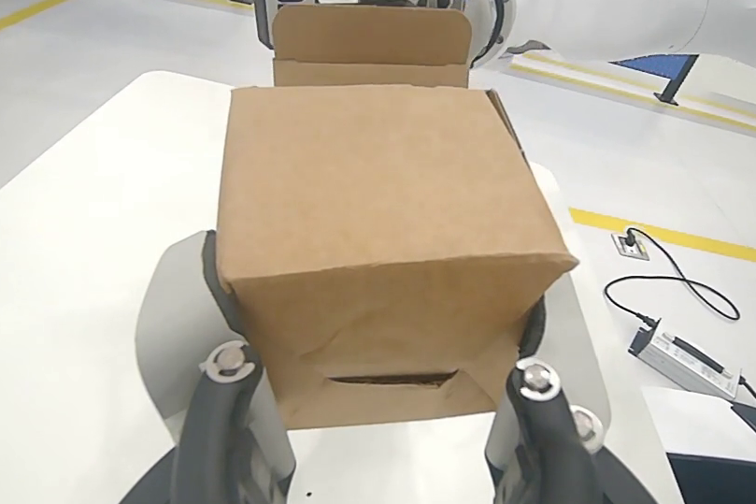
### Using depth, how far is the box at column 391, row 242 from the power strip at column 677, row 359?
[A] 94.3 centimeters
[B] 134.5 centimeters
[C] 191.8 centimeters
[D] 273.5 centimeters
B

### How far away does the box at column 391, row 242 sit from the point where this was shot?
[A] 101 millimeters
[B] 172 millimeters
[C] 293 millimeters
A

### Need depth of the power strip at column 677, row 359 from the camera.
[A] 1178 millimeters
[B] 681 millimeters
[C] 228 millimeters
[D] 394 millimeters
A

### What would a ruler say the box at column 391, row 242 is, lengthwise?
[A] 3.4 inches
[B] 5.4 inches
B

